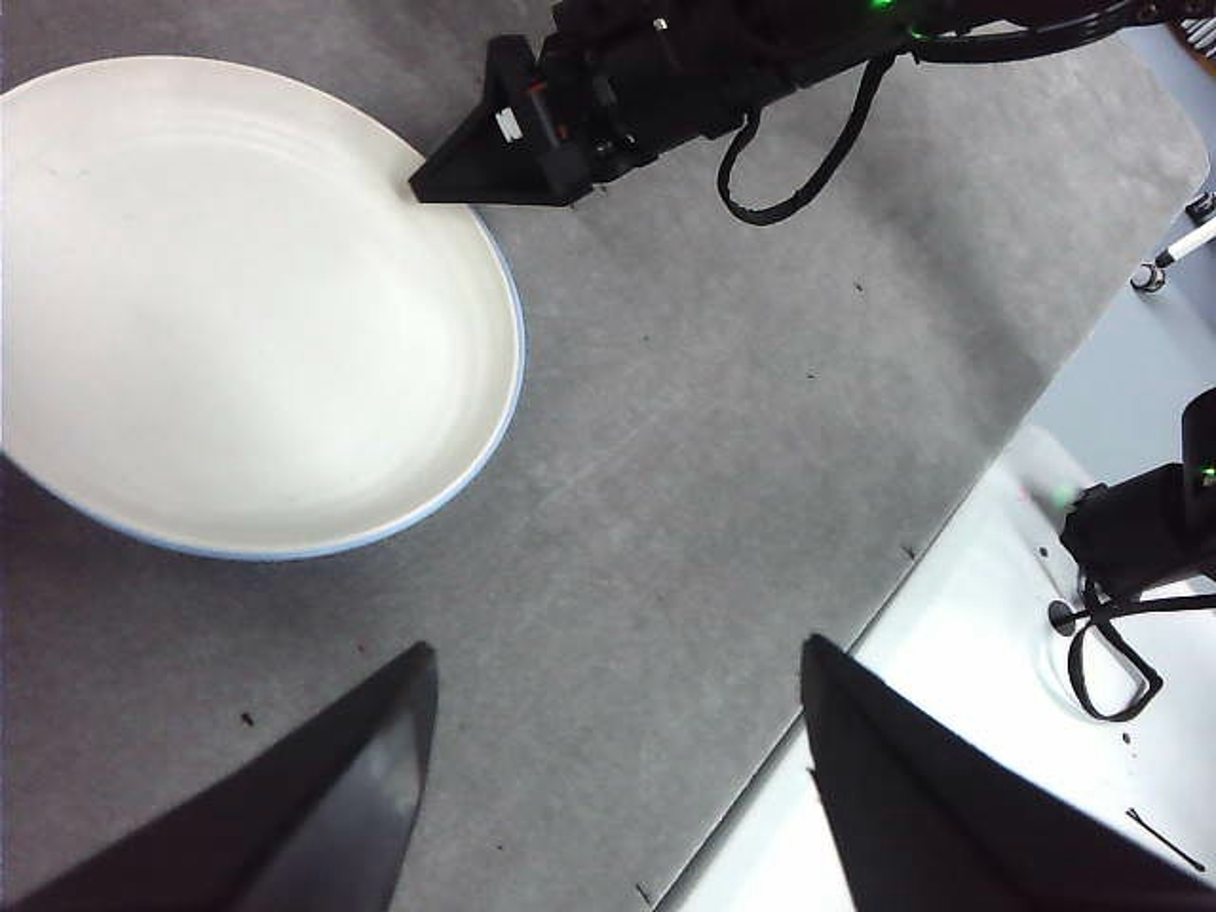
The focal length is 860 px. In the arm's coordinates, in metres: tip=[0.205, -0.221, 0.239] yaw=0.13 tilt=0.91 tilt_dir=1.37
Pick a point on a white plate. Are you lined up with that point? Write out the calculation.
White plate: at (263, 350)
Spot straight below the gripper: (389, 815)
Gap right in the image ~ -0.070 m
Gap up in the image ~ 0.152 m
Image right, in the arm's axes = (cos(yaw), sin(yaw)) = (cos(0.13), sin(0.13)) = (0.992, 0.130)
Image up, in the arm's axes = (-sin(yaw), cos(yaw)) = (-0.130, 0.992)
Move = gap right * image right + gap up * image up = -0.070 * (0.992, 0.130) + 0.152 * (-0.130, 0.992) = (-0.089, 0.142) m
Target = tip + move = (0.205, -0.221) + (-0.089, 0.142) = (0.116, -0.079) m
Length of the move = sqrt((-0.089)**2 + 0.142**2) = 0.168 m
Lined up (within 0.02 m)? 0.168 >= 0.02, so no
